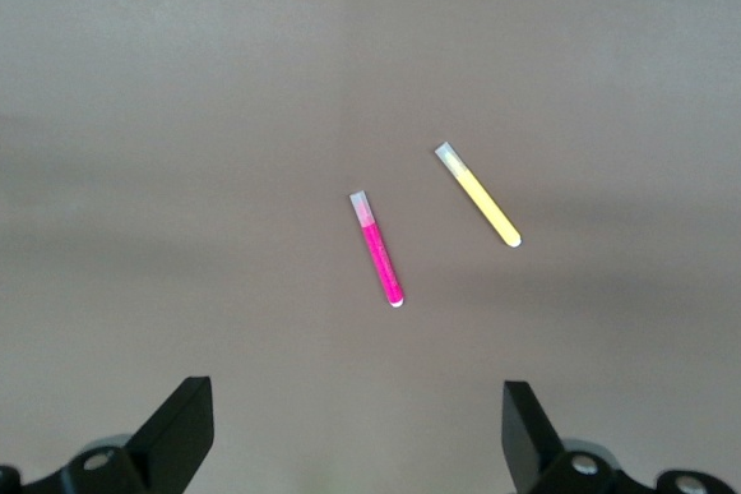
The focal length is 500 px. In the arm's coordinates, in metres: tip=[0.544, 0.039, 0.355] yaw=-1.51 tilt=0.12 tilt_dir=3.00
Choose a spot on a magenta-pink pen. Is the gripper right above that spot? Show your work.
Magenta-pink pen: at (370, 229)
Spot straight below the gripper: (388, 190)
Error right in the image ≈ -0.020 m
Error up in the image ≈ -0.041 m
Image right, in the arm's axes = (cos(yaw), sin(yaw)) = (cos(-1.51), sin(-1.51)) = (0.061, -0.998)
Image up, in the arm's axes = (-sin(yaw), cos(yaw)) = (0.998, 0.061)
Move = error right · image right + error up · image up = -0.020 · (0.061, -0.998) + (-0.041) · (0.998, 0.061) = (-0.042, 0.017) m
Target = tip + move = (0.544, 0.039) + (-0.042, 0.017) = (0.502, 0.056) m
Distance to move = √((-0.042)² + 0.017²) = 0.045 m
Lined up (within 0.02 m)? 0.045 ≥ 0.02, so no
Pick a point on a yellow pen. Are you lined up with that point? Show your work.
Yellow pen: at (447, 153)
Spot straight below the gripper: (388, 190)
Error right in the image ≈ 0.059 m
Error up in the image ≈ 0.038 m
Image right, in the arm's axes = (cos(yaw), sin(yaw)) = (cos(-1.51), sin(-1.51)) = (0.061, -0.998)
Image up, in the arm's axes = (-sin(yaw), cos(yaw)) = (0.998, 0.061)
Move = error right · image right + error up · image up = 0.059 · (0.061, -0.998) + 0.038 · (0.998, 0.061) = (0.042, -0.057) m
Target = tip + move = (0.544, 0.039) + (0.042, -0.057) = (0.586, -0.018) m
Distance to move = √(0.042² + (-0.057)²) = 0.071 m
Lined up (within 0.02 m)? 0.071 ≥ 0.02, so no
